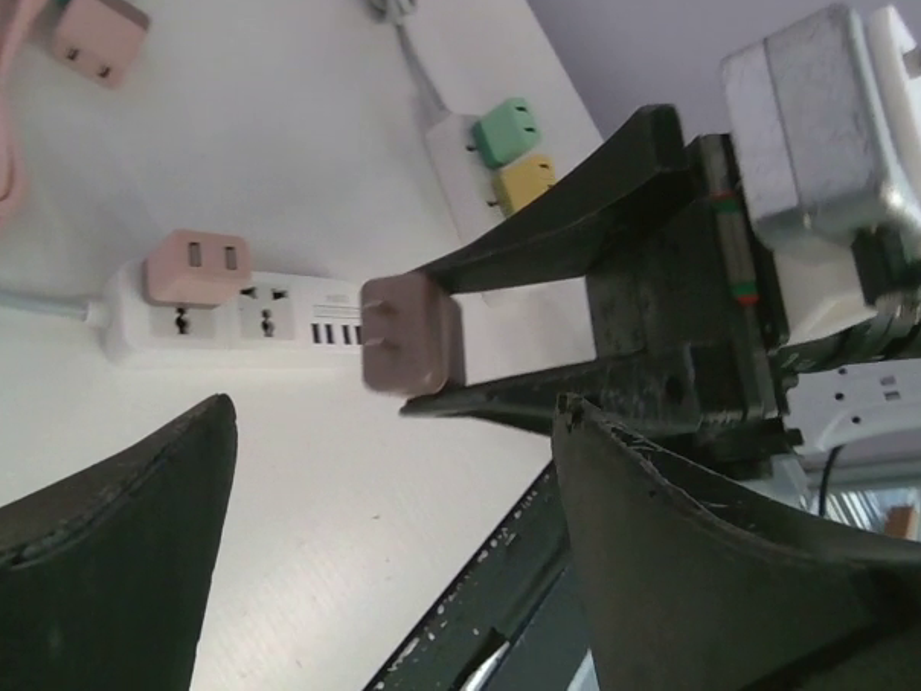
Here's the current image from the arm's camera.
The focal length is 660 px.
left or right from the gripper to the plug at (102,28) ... left
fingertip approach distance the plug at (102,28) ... 11.0 inches
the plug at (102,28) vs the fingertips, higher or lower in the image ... higher
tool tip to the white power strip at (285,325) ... 9.4 inches
